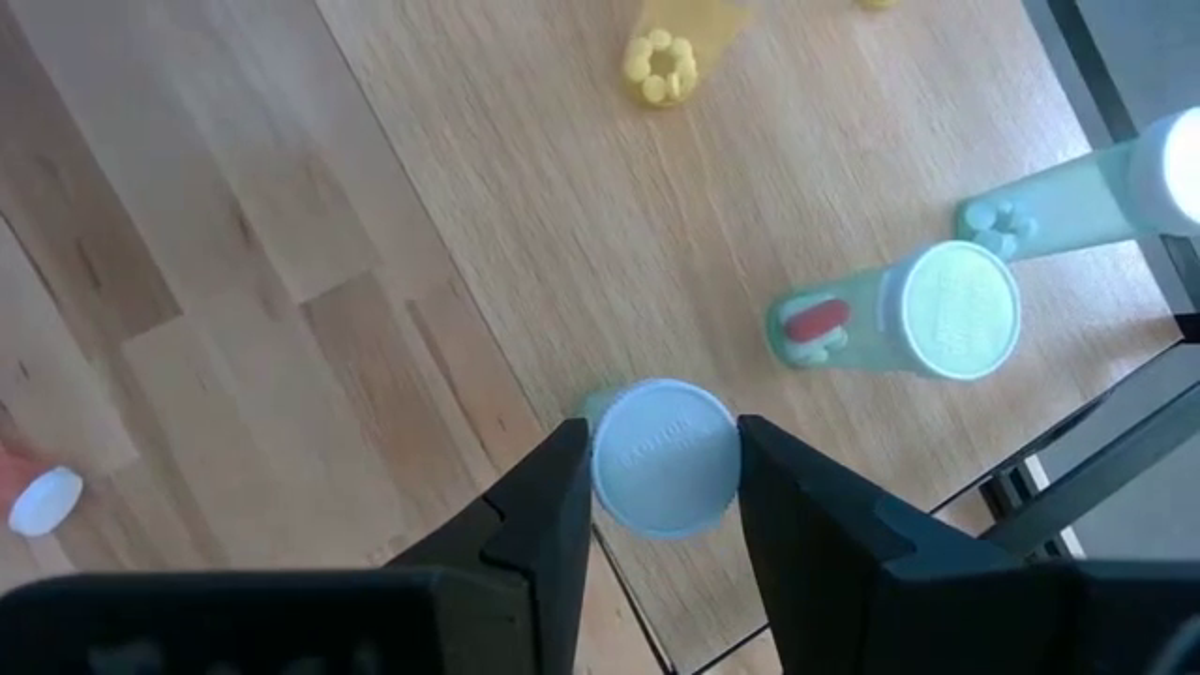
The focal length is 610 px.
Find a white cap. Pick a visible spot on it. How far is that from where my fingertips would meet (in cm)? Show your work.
Where the fingertips would meet: pixel (670, 441), depth ~ 10.9 cm
White cap: pixel (44, 505), depth ~ 24.8 cm
Ahead = object depth - fingertip depth = 24.8 - 10.9 = 13.9 cm
Right of the fingertips ~ -24.4 cm
Down from the fingertips ~ 5.0 cm
Total distance = sqrt(ahead**2 + right**2 + down**2) = sqrt(13.9**2 + (-24.4)**2 + 5.0**2) = 28.5 cm
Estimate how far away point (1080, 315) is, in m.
0.195
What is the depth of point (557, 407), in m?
0.161
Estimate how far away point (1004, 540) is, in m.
0.146
